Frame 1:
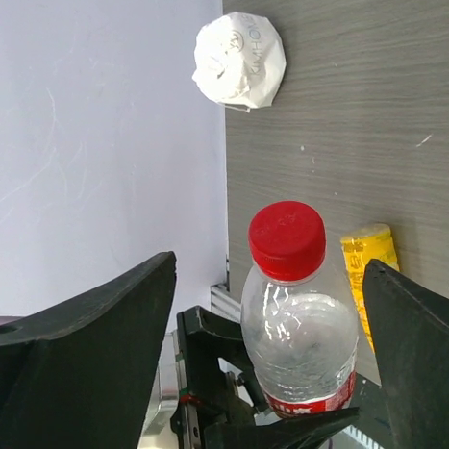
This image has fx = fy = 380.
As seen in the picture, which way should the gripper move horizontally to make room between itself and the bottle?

Left.

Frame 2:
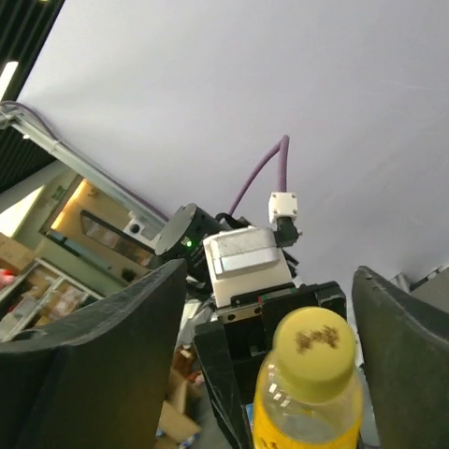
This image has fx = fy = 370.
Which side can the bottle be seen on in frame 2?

Right.

